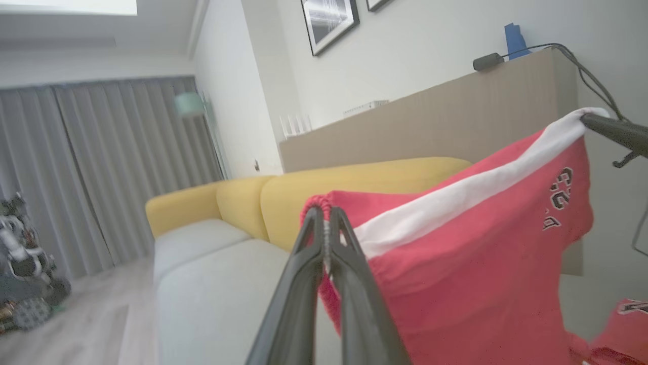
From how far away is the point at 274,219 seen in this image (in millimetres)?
1339

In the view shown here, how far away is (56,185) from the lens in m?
2.479

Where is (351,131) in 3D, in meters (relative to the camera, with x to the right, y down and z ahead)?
(0.128, -0.290, 1.154)

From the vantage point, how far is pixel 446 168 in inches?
24.87

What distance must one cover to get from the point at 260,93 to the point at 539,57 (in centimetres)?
160.2

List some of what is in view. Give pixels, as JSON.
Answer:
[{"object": "red garment", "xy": [481, 263]}]

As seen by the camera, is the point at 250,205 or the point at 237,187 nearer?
the point at 250,205

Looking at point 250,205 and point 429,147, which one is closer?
point 429,147

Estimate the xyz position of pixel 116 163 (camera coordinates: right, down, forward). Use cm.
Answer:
(-237.3, -34.2, 277.2)

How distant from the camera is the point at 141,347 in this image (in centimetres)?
123.6

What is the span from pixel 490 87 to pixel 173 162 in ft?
11.102

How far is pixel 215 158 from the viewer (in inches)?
133.01

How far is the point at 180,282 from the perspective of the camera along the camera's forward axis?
1028 millimetres

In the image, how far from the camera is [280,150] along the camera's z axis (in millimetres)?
1788

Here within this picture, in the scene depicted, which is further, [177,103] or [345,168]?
[177,103]

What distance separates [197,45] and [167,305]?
9.637 ft

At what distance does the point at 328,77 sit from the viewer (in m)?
1.583

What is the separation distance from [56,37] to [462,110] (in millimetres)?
3546
